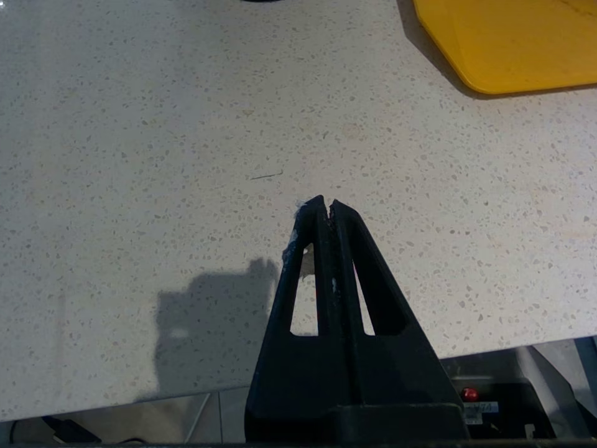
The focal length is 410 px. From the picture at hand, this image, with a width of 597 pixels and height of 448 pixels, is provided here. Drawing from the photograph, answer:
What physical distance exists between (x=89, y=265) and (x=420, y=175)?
10.37 inches

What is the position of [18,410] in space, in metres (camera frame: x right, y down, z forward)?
(-0.186, 0.124, 0.264)

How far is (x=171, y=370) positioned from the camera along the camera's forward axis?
27.3 cm

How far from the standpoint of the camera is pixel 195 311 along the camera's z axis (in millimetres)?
288

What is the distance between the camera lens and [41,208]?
1.027 feet

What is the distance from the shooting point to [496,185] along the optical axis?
0.323 m

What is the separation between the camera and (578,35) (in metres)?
0.370

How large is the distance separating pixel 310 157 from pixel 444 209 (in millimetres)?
114

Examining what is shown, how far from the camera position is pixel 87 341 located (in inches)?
11.00

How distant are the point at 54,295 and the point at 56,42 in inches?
9.36

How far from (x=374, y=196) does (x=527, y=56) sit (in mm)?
195

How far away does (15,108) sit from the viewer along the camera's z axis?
34.4cm

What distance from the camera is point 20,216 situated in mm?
311

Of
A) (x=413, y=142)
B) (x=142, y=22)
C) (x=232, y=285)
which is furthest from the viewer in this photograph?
(x=142, y=22)

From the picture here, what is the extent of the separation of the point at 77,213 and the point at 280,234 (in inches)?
6.27

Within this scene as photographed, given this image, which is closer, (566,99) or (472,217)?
(472,217)

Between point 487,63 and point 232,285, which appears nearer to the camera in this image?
point 232,285

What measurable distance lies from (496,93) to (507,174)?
0.072 m

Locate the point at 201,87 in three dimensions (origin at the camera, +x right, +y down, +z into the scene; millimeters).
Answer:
(-85, -120, 353)

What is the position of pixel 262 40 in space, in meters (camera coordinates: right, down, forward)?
(-0.033, -0.168, 0.370)

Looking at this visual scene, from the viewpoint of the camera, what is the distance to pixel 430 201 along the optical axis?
31.8cm

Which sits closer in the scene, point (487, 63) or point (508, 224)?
point (508, 224)

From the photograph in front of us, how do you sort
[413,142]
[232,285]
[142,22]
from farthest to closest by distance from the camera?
[142,22] > [413,142] > [232,285]
